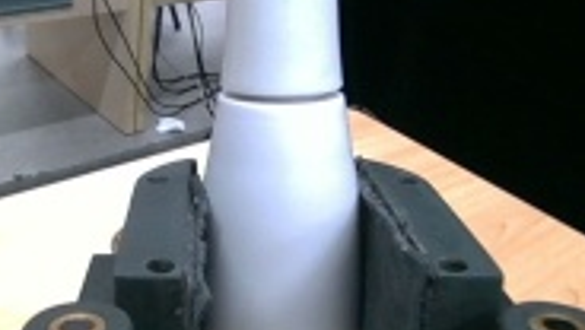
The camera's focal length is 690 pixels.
The distance separating the white electric toothbrush at [281, 198] and point [507, 264] is roughly 36.4 cm.
The white electric toothbrush at [281, 198] lies at roughly 9.2 cm from the camera.
A straight line from point [430, 277] to point [65, 258] would be 31.8 cm long.
From the lens, point [430, 277] is about 7.7 cm away.
The depth of point [262, 103] is 9.2 cm.
